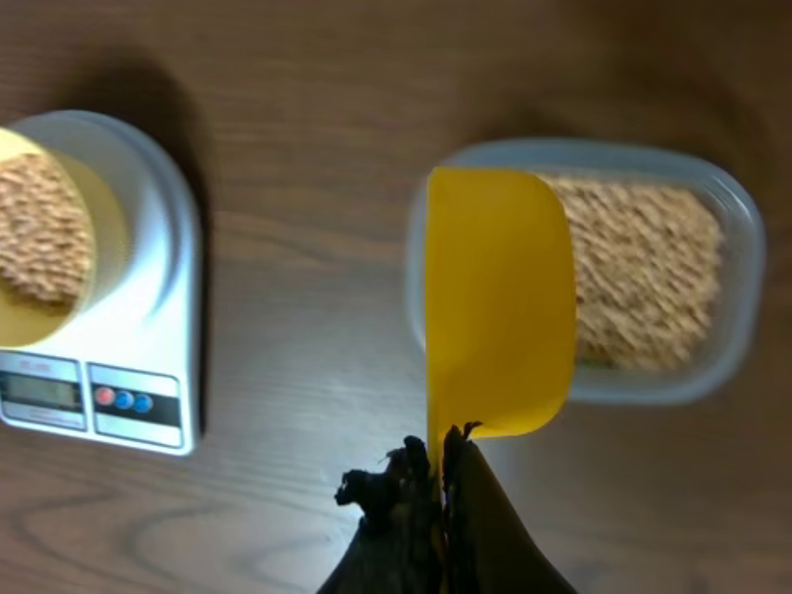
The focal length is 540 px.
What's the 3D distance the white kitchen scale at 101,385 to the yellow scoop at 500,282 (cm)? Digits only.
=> 34.8
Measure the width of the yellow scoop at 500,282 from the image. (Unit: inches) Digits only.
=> 1.2
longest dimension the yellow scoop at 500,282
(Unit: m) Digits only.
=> 0.056
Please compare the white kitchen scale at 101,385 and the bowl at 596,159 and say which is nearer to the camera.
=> bowl
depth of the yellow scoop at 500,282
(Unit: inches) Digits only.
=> 4.3
